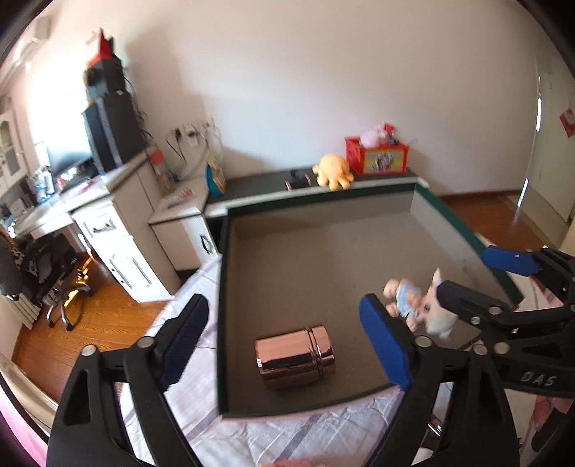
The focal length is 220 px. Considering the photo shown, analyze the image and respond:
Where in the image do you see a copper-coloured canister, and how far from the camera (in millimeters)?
(295, 357), 141 millimeters

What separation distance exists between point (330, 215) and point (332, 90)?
1054mm

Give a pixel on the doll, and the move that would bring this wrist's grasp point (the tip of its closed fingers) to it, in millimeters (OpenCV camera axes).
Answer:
(420,305), offset (117, 24, 24)

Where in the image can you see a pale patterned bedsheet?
(287, 438)

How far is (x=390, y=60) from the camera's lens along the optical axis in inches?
34.38

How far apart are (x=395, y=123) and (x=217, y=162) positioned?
43.31 inches

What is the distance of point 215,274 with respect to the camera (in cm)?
26.6

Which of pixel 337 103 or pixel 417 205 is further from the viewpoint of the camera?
pixel 337 103

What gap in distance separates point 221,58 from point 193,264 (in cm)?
112.5

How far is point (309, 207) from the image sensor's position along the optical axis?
0.291 meters

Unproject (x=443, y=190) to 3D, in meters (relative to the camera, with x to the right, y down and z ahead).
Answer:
(1.364, -0.389, 1.479)

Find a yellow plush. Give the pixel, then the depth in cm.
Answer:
[332,170], 100.5 cm

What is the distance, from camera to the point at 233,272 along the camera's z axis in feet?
0.753

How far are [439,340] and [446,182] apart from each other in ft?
6.056

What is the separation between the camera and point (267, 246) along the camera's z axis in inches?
11.47

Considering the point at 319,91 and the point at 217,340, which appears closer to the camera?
the point at 217,340

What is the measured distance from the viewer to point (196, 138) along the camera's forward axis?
3.485 ft

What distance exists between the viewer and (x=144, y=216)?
0.917 m

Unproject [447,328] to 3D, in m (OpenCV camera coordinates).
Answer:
(0.131, 0.074, 0.128)

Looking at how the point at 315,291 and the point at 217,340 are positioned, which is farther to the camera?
the point at 315,291

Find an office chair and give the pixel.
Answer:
(47, 266)

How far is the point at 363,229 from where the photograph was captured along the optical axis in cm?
29.9
